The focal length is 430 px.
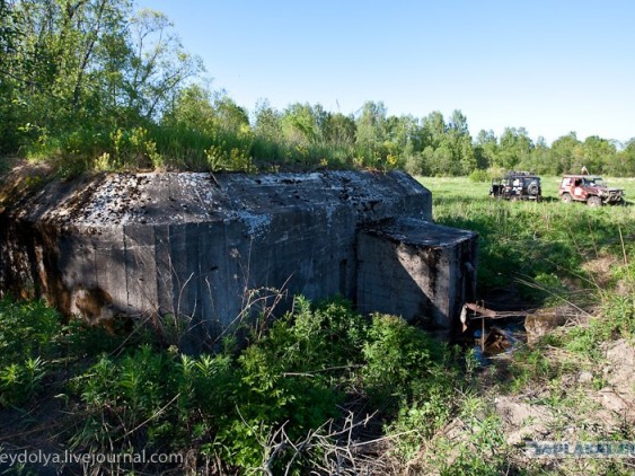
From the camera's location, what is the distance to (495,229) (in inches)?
511

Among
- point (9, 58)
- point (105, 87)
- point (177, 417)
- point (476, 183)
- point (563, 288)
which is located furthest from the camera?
point (476, 183)

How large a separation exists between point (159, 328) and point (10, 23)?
5.05 metres

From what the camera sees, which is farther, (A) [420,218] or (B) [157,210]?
(A) [420,218]

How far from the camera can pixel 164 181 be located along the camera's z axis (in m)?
5.48

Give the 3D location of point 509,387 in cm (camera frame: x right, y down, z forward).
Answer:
(223, 173, 498)

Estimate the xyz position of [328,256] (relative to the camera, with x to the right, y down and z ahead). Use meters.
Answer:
(0.19, 0.31, 7.09)

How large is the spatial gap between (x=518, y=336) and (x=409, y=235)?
2.70 metres

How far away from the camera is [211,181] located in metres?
5.89

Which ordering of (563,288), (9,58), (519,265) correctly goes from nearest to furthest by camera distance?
(9,58)
(563,288)
(519,265)

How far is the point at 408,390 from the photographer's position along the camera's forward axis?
4960mm

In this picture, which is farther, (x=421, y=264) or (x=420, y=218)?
(x=420, y=218)

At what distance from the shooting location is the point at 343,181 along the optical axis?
817 cm

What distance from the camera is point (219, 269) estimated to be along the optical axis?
5.37 meters

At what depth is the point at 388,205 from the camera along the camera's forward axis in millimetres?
8693

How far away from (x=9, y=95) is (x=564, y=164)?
6893 centimetres

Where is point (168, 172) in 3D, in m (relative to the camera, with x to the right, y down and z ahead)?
(-1.97, -0.87, 5.70)

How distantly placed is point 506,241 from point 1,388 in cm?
1143

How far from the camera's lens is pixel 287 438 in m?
3.55

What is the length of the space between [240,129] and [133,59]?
11627mm

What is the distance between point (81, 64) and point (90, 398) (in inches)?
561

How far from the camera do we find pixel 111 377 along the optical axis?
12.4 ft
